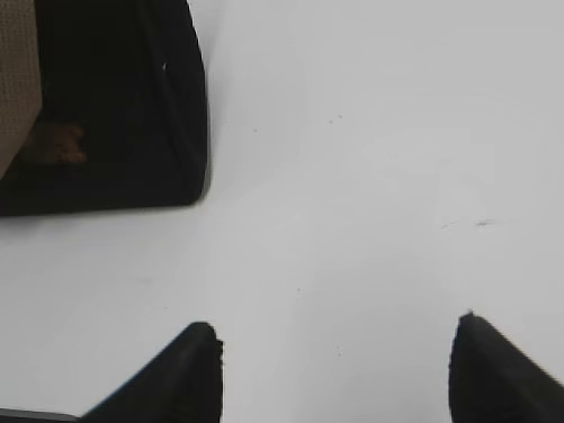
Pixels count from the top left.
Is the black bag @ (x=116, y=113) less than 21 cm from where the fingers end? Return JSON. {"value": false}
